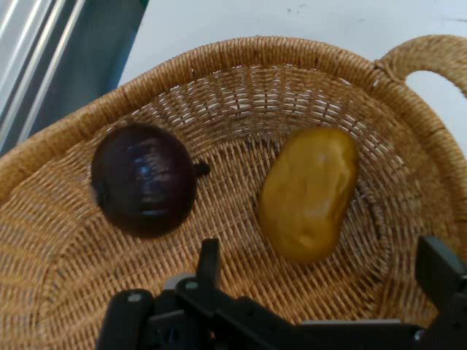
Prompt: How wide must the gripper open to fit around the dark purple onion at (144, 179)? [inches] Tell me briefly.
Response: Around 3.0 inches, I'd say.

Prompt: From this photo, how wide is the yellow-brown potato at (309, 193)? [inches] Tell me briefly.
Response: Close to 2.2 inches.

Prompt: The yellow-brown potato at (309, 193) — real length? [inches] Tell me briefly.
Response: 3.6 inches end to end.

